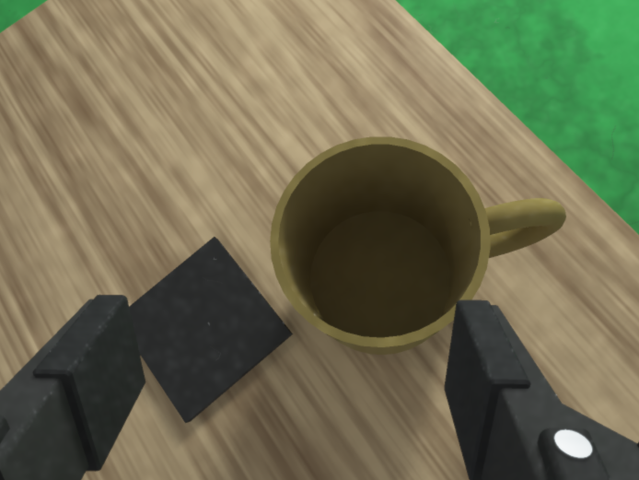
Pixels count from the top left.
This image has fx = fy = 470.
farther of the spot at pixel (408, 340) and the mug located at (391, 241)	mug located at (391, 241)
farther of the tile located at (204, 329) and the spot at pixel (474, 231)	tile located at (204, 329)
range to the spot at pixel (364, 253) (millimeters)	235
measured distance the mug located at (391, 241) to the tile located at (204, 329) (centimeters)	10.2
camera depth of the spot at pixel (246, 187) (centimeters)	25.7
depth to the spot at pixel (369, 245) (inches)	9.3
